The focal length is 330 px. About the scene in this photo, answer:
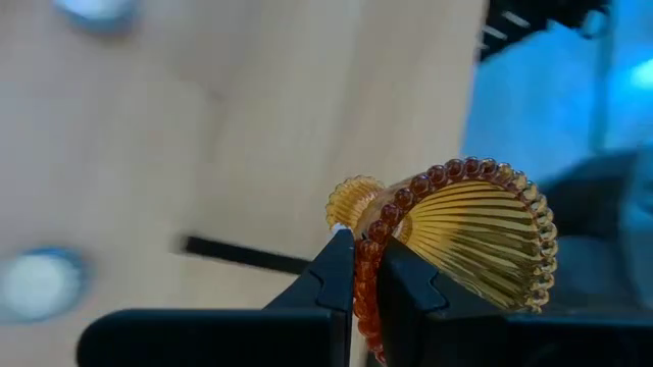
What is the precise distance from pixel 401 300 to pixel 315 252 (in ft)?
0.59

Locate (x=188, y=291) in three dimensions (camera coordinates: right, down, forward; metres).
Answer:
(-0.149, 0.110, 0.347)

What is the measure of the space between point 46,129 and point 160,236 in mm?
146

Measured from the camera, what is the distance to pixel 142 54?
1.134ft

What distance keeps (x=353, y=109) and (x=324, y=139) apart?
0.04m

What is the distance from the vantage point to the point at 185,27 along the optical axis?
36.2 cm

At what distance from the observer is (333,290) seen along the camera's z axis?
0.214 feet

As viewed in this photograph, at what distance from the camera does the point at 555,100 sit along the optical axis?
5.362ft

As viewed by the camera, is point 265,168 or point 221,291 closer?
point 265,168

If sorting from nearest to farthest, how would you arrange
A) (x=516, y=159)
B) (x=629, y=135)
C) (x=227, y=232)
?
(x=227, y=232)
(x=516, y=159)
(x=629, y=135)

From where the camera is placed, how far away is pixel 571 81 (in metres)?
1.69

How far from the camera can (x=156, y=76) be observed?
1.145 ft

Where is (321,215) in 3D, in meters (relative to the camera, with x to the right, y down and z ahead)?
(-0.006, 0.022, 0.248)

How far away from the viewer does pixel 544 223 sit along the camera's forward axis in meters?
0.11

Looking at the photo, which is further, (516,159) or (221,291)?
(516,159)

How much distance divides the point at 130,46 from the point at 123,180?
14.1 centimetres

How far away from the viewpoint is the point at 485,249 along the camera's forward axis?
0.400ft

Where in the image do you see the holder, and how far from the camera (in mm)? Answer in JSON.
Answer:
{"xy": [480, 240], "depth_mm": 122}
